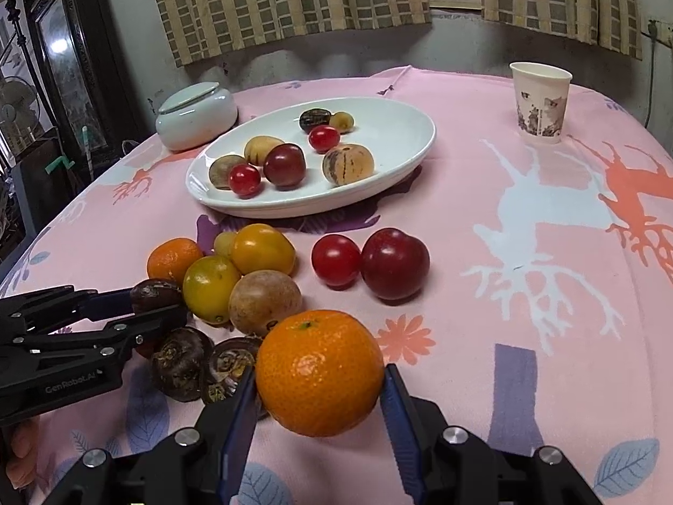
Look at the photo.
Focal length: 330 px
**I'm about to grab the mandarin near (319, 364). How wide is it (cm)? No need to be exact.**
4

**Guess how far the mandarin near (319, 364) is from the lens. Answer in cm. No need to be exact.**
10

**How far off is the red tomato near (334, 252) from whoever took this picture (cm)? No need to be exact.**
20

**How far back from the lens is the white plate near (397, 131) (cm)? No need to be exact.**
32

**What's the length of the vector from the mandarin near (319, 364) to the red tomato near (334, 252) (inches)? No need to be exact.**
4

